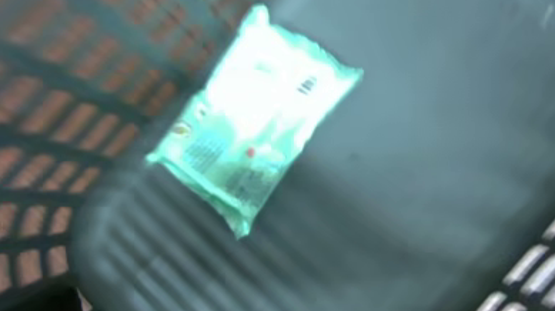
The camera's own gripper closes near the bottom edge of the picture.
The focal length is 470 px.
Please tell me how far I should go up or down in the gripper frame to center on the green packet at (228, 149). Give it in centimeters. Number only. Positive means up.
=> -5.4
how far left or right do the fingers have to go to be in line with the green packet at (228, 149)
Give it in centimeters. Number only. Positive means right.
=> -5.4
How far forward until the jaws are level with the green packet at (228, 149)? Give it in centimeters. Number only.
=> 18.2
